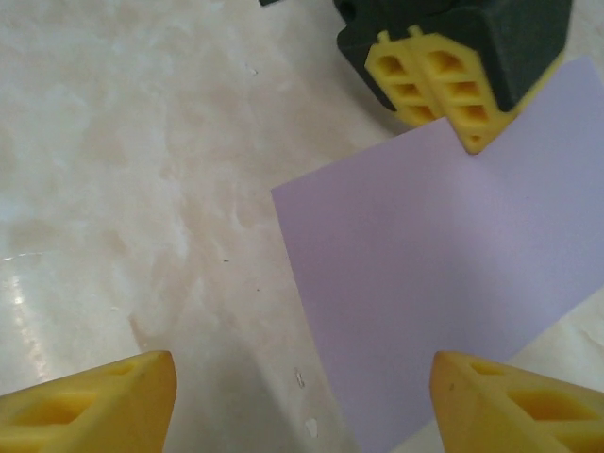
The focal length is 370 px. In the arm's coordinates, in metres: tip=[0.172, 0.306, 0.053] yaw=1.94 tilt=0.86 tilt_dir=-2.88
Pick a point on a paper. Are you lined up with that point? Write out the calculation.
Paper: at (444, 284)
Where the gripper would land if lowered straight down: (288, 376)
Error right in the picture ~ 0.060 m
Error up in the picture ~ 0.033 m
Picture right, in the arm's axes = (cos(yaw), sin(yaw)) = (cos(1.94), sin(1.94)) = (-0.361, 0.933)
Picture up, in the arm's axes = (-sin(yaw), cos(yaw)) = (-0.933, -0.361)
Move = error right * picture right + error up * picture up = 0.060 * (-0.361, 0.933) + 0.033 * (-0.933, -0.361) = (-0.052, 0.044) m
New position = tip + move = (0.172, 0.306) + (-0.052, 0.044) = (0.120, 0.350) m
Length of the move = sqrt((-0.052)**2 + 0.044**2) = 0.068 m
Lined up (within 0.02 m)? 0.068 >= 0.02, so no
